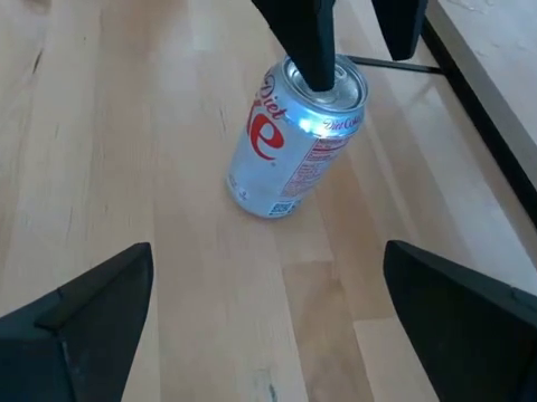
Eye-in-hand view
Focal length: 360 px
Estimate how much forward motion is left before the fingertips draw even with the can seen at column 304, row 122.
About 11.5 cm.
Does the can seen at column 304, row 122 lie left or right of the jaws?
Right, no doubt.
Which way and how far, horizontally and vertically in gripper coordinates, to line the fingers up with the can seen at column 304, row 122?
Shift 3.0 cm right and 2.6 cm up.
